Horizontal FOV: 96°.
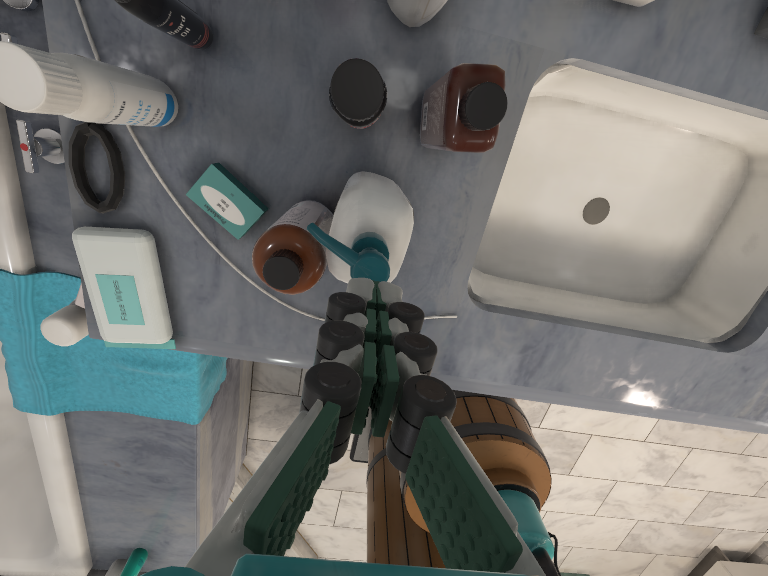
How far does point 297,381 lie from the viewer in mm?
1577

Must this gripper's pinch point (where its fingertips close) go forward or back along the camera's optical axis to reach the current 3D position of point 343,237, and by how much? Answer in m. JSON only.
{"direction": "forward", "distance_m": 0.125}

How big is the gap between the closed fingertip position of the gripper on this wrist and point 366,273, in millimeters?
80

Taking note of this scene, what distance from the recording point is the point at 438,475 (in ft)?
0.252

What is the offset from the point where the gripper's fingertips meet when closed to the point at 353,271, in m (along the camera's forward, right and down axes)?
(0.076, -0.015, -0.024)

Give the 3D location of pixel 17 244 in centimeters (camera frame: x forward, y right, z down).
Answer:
(67.4, -71.9, -8.5)

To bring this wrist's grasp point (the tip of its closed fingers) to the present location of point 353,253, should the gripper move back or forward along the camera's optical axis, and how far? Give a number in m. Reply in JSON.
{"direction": "forward", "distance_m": 0.074}

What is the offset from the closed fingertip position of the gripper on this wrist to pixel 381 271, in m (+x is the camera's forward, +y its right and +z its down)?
(0.077, 0.004, -0.024)

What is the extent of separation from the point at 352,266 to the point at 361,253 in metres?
0.010

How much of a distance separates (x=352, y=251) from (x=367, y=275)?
0.019 metres

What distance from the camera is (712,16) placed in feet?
1.218

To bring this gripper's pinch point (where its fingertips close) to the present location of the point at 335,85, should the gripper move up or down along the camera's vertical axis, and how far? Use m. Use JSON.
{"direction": "up", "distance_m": 0.187}

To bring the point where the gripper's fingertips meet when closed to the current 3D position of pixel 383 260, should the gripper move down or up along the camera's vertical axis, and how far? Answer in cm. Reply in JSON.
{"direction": "up", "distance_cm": 3.1}

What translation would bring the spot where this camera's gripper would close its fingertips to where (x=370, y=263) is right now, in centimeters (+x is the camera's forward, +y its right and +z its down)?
(7.5, -0.3, -2.9)

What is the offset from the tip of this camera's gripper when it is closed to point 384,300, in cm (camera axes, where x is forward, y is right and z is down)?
(-0.8, 0.6, -0.8)

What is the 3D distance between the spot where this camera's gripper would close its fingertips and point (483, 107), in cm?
18.3

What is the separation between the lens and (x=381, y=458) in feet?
4.114

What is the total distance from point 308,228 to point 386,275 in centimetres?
5.9

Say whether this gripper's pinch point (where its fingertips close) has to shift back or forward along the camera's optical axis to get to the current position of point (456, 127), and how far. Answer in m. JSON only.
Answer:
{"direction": "forward", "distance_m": 0.116}

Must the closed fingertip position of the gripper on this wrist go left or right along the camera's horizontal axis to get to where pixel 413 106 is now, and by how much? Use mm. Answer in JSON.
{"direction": "right", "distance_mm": 39}
